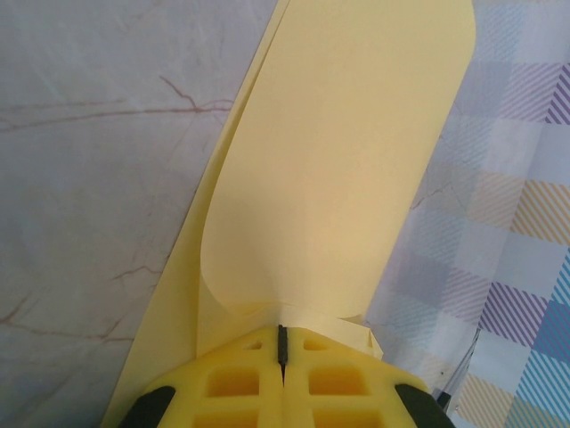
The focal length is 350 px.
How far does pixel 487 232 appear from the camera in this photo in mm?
353

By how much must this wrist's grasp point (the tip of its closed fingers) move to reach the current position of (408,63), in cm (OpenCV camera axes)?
(4.0, -8.3, 1.8)

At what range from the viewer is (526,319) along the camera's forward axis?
0.54m

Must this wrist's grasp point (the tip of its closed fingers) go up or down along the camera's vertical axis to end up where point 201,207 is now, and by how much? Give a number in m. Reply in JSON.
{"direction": "up", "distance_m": 0.037}

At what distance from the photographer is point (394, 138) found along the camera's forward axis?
11.7 centimetres

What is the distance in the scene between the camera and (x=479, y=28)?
0.15m

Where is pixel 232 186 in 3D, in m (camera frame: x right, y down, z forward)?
(-0.009, -0.006, 0.068)

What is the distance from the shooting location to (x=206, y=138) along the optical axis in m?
0.06

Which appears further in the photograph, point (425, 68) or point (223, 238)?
point (425, 68)

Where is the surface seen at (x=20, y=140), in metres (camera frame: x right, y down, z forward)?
(-0.030, -0.009, 0.040)

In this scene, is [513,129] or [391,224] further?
[513,129]

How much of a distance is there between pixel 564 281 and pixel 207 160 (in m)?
0.63

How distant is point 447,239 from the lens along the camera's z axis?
0.22 metres

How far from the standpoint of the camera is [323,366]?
69mm

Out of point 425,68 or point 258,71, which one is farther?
point 425,68

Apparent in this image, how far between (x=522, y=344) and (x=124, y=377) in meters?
0.66

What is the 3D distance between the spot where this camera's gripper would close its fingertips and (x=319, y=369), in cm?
2.6

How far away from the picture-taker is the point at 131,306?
0.06m

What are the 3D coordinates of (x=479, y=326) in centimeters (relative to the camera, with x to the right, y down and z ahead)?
(33.7, 18.8, 58.4)

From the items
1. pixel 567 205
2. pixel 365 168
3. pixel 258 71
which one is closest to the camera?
pixel 258 71

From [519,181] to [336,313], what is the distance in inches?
17.77

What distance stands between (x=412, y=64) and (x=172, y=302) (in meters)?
0.10

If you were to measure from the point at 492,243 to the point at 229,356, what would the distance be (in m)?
0.43

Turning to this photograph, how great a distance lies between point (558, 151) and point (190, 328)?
2.016ft

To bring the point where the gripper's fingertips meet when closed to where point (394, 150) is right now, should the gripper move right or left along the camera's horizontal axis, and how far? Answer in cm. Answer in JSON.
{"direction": "right", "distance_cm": 3.8}

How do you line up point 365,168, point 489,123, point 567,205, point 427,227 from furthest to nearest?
1. point 567,205
2. point 489,123
3. point 427,227
4. point 365,168

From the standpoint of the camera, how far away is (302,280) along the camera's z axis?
9.7cm
